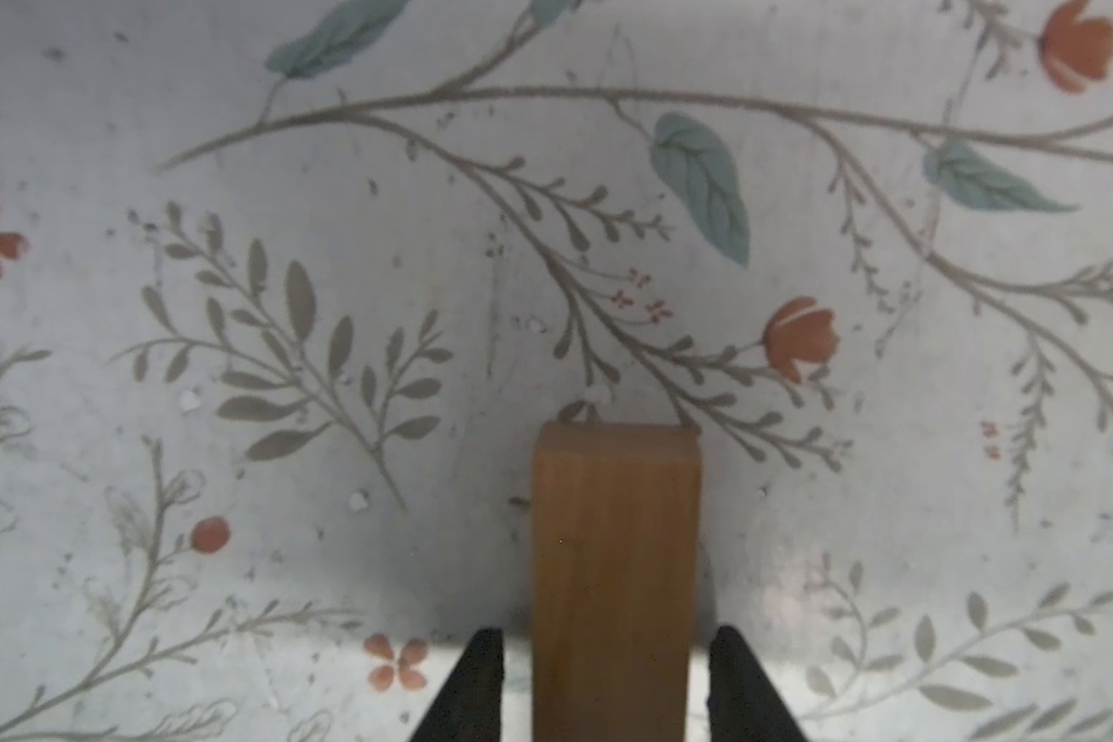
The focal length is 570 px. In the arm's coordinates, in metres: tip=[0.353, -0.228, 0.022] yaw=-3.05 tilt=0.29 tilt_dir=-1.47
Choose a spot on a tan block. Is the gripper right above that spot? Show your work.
Tan block: at (611, 532)
Where the gripper would land: (601, 656)
Offset right in the picture ≈ 0.001 m
Offset up in the picture ≈ 0.026 m
Picture right, in the arm's axes = (cos(yaw), sin(yaw)) = (cos(-3.05), sin(-3.05)) = (-0.996, -0.091)
Picture up, in the arm's axes = (-sin(yaw), cos(yaw)) = (0.091, -0.996)
Move = offset right × picture right + offset up × picture up = 0.001 × (-0.996, -0.091) + 0.026 × (0.091, -0.996) = (0.001, -0.026) m
Target = tip + move = (0.353, -0.228) + (0.001, -0.026) = (0.354, -0.254) m
Distance to move = √(0.001² + (-0.026)²) = 0.026 m
Lined up (within 0.02 m)? 0.026 ≥ 0.02, so no
